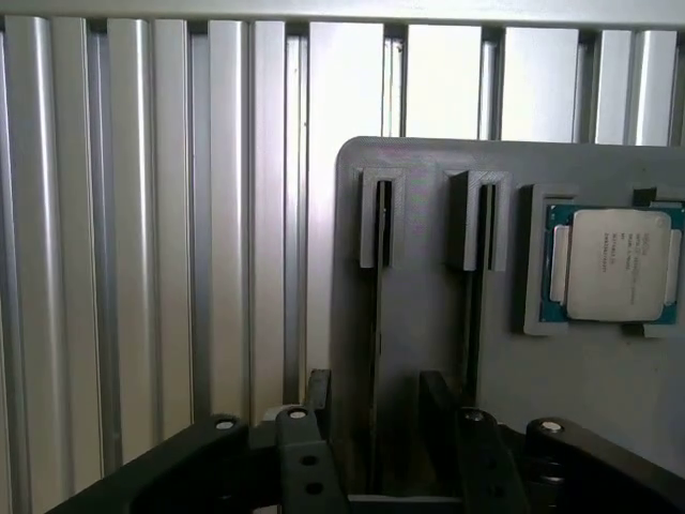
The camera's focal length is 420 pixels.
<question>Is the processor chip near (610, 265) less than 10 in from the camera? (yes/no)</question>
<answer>Yes</answer>
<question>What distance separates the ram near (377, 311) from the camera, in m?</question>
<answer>About 0.17 m from the camera.</answer>
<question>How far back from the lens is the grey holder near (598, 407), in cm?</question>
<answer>That's 17 cm.</answer>
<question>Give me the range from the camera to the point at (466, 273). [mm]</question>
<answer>168 mm from the camera.</answer>
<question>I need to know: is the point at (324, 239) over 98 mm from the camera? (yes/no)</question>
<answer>Yes</answer>
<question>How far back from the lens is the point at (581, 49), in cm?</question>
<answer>That's 17 cm.</answer>
